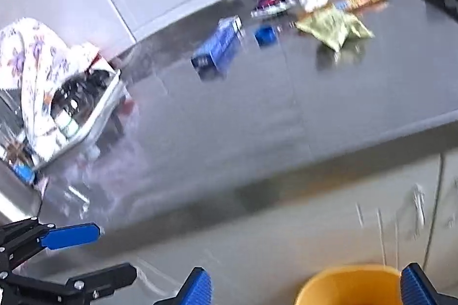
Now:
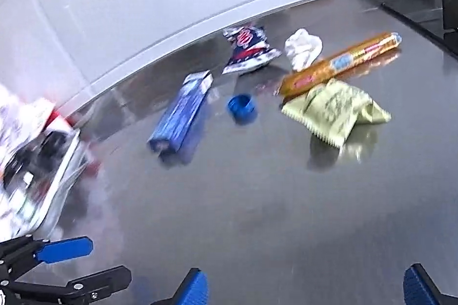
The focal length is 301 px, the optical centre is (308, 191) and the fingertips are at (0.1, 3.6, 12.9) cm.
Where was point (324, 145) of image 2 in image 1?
[324, 50]
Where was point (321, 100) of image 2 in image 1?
[322, 18]
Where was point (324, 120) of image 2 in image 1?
[324, 31]
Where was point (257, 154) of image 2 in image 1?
[276, 61]
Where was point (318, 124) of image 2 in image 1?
[320, 33]
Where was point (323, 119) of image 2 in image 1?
[323, 30]
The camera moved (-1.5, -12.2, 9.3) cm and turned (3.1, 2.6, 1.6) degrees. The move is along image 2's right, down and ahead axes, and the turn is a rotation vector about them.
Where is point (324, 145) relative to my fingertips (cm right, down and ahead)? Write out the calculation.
Same point in image 1: (324, 50)
Lens distortion: too large to triangulate
Depth: about 28.7 cm
Right of the camera = (x - centre x) * depth / focal length = (324 - 308) * 28.7 / 301 = 1.5 cm
Down from the camera = (y - centre y) * depth / focal length = (145 - 191) * 28.7 / 301 = -4.4 cm
From the fingertips = (right, down, depth) - fingertips = (1.5, -4.4, 28.7) - (0.1, 3.6, 12.9) = (1.4, -8.0, 15.8) cm
Between the fingers? no
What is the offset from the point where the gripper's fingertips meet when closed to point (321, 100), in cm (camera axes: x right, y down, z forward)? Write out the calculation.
Same point in image 1: (322, 18)
Lens distortion: too large to triangulate
Depth: about 26.0 cm
Right of the camera: about 1.2 cm
Down from the camera: about -8.1 cm
From the fingertips = (right, down, depth) - fingertips = (1.2, -8.1, 26.0) - (0.1, 3.6, 12.9) = (1.1, -11.7, 13.1) cm
Between the fingers? no
